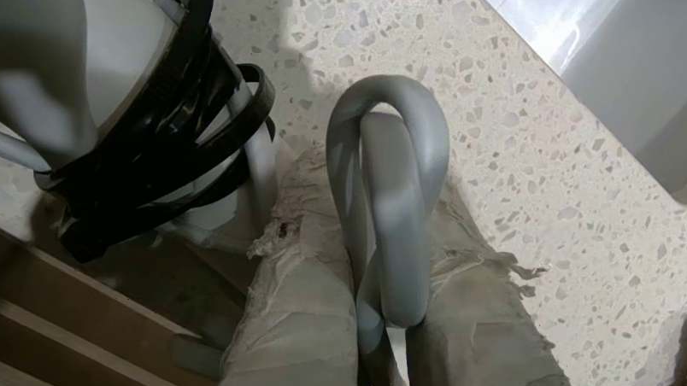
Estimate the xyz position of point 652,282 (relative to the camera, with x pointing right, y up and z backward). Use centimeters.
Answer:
(11.7, -3.4, -21.1)

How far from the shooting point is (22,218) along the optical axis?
5.68 inches

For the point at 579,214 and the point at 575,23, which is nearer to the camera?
the point at 579,214

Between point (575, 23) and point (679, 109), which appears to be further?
point (575, 23)

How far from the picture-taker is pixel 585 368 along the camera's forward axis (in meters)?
0.214

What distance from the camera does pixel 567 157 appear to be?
18.5 centimetres

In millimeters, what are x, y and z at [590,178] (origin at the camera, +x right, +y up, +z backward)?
(84, 5, -189)

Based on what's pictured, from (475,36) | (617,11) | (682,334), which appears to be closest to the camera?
(475,36)

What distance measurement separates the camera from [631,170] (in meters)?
0.194

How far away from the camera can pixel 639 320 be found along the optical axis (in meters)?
0.215

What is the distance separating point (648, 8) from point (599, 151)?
0.159m

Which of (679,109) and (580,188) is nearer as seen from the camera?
(580,188)

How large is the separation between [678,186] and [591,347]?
0.074m

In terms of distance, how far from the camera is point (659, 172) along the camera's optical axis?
0.235 metres

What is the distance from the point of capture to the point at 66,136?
11.0cm

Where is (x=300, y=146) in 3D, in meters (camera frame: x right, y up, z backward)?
(-0.013, 0.013, -0.158)

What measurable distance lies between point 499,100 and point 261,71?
7.7cm

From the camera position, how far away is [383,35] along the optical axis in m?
0.155

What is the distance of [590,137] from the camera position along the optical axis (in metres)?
0.185

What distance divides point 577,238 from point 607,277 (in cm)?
2.3

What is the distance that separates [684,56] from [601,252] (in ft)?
0.414

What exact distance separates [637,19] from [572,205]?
16.7cm

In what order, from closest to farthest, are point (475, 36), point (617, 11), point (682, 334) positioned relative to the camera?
point (475, 36), point (682, 334), point (617, 11)
